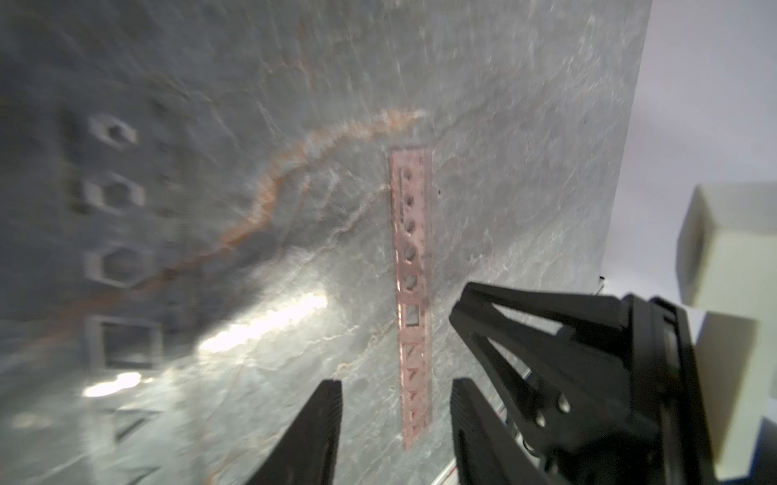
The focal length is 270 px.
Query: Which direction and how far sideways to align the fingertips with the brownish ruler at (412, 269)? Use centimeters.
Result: Right 1.4 centimetres
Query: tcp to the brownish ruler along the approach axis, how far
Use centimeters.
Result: Around 8.6 centimetres
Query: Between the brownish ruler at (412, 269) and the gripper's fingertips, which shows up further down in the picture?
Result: The gripper's fingertips
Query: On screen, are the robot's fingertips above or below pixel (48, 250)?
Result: Below
